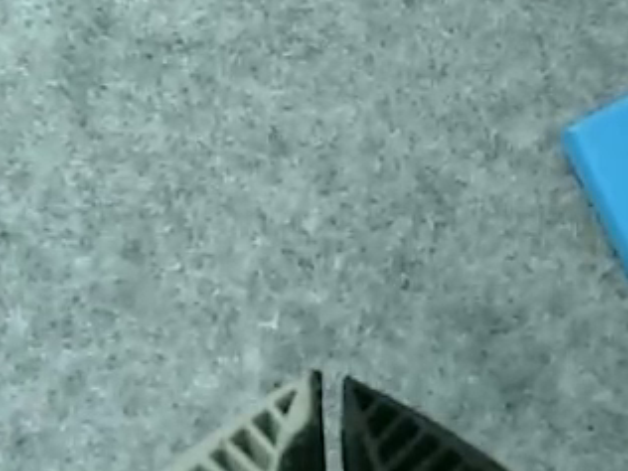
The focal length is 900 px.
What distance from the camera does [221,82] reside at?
0.591 ft

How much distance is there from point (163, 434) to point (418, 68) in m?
0.086

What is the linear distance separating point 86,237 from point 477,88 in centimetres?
8.1

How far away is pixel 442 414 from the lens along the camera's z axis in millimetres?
170

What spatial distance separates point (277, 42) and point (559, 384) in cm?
8.7

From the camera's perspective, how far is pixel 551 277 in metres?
0.172

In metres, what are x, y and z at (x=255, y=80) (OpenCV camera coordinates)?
(-0.011, -0.030, 0.180)

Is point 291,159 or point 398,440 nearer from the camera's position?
point 398,440

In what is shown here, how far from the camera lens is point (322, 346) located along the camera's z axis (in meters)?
0.172

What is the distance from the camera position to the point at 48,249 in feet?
0.584

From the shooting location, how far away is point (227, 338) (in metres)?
0.174

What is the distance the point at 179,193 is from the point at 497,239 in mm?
62

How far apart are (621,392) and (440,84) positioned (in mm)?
70

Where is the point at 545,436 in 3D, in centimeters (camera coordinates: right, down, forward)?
(4.5, 3.9, 16.8)

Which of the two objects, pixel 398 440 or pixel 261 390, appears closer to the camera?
pixel 398 440

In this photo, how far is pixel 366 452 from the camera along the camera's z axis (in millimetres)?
116

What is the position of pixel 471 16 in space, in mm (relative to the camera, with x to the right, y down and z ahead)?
(31, -43, 179)

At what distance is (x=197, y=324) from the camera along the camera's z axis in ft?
0.572

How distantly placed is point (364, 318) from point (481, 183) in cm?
3.5

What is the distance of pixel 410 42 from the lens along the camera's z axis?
179mm

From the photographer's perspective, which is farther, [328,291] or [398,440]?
[328,291]
